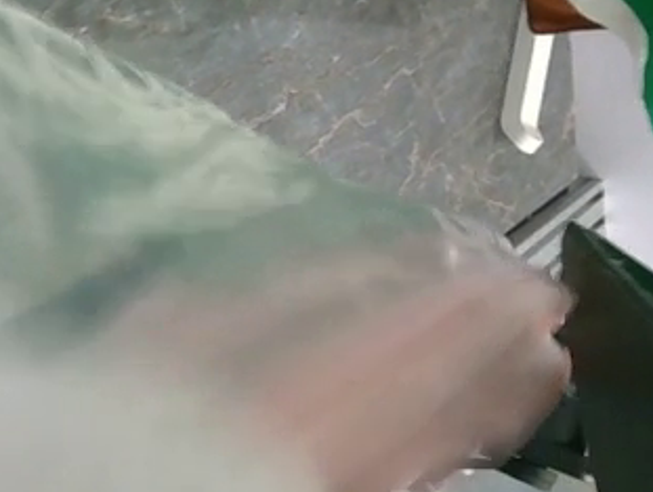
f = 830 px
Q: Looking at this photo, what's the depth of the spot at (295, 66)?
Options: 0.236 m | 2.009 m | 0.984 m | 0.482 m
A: 0.482 m
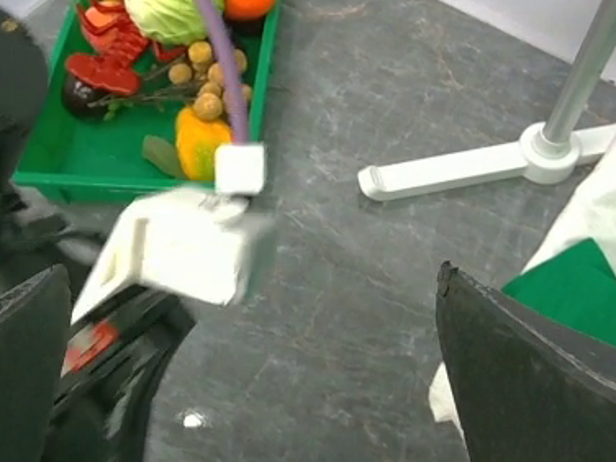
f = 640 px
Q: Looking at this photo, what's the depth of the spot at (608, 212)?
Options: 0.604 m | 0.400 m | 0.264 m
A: 0.604 m
